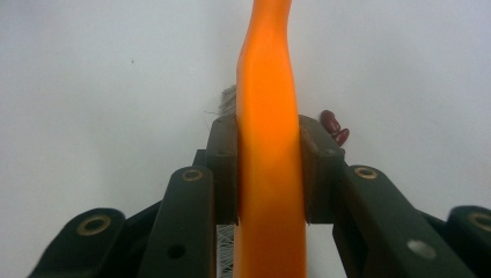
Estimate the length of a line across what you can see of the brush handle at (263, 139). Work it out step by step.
Physical span ≈ 2.2 cm
Edges: (239, 139), (299, 139)
Apparent span = 299 − 239 = 60 px
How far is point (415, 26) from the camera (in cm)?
17.3
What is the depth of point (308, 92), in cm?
16.3
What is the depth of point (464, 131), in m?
0.15
